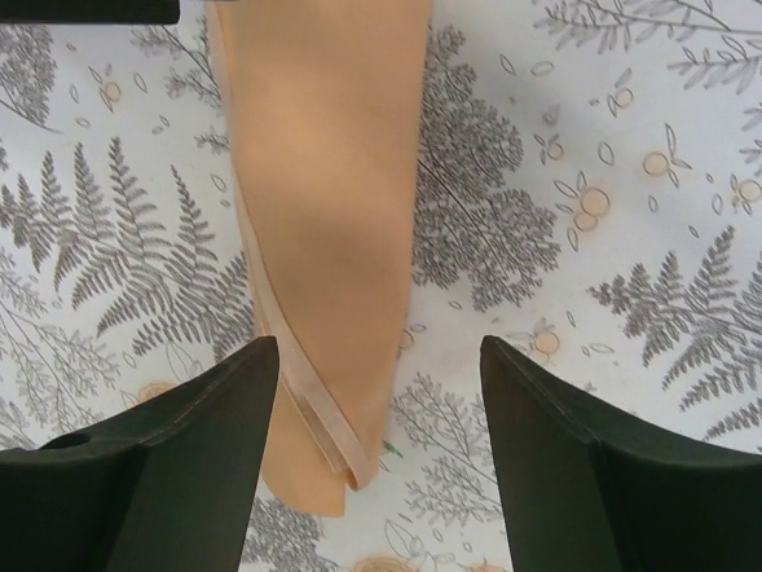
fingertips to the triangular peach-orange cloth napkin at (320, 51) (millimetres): 97
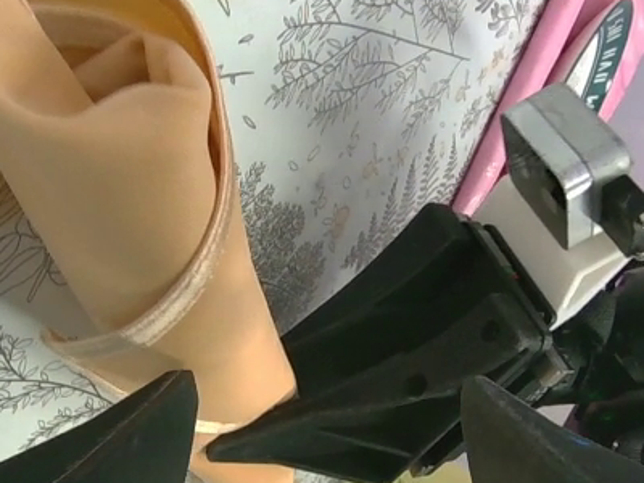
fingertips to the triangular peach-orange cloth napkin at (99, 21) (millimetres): 90
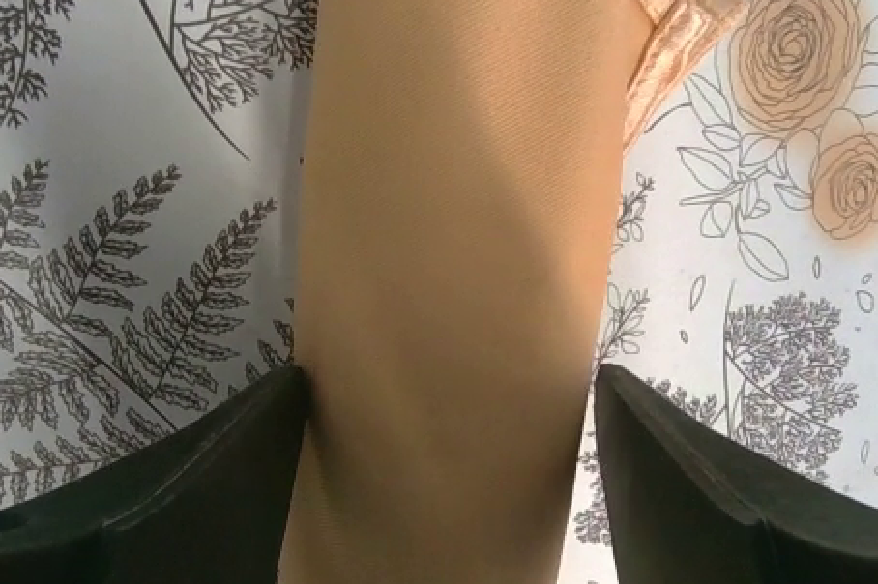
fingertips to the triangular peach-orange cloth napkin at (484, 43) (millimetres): 64
